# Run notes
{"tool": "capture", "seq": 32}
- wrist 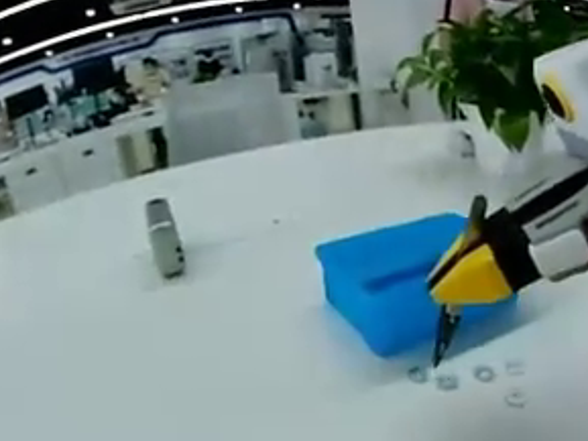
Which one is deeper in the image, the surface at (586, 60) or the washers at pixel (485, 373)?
the washers at pixel (485, 373)
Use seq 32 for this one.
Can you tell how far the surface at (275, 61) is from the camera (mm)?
Depth: 3605mm.
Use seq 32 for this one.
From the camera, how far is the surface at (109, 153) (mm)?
It's 2426mm away.
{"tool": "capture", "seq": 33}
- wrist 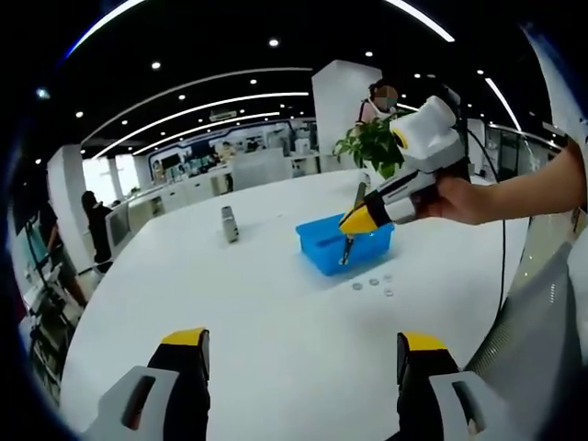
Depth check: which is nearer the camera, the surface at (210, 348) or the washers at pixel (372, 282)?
The surface at (210, 348) sits closer.
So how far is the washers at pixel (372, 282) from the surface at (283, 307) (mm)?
Roughly 150mm in a straight line.
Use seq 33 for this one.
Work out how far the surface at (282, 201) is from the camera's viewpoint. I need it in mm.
Somewhere near 745mm.
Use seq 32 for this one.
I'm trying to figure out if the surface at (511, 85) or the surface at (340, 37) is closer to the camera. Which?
Going with the surface at (511, 85).
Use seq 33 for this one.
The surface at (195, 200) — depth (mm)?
2256mm.
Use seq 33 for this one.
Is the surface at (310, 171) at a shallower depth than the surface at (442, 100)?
no
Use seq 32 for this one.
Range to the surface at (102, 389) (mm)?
Somewhere near 316mm.
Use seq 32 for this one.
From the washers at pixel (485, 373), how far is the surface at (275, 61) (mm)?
It comes to 3660mm.
